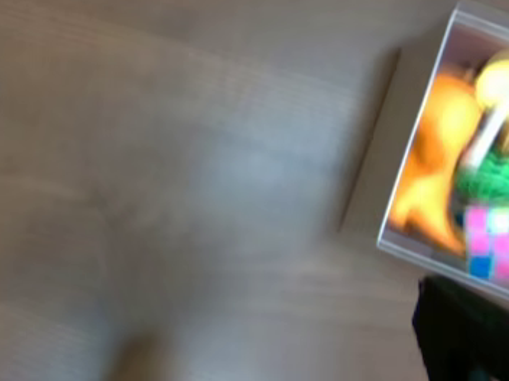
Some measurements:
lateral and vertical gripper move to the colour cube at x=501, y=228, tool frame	25.1 centimetres right and 16.9 centimetres down
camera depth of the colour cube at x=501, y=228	37.5 centimetres
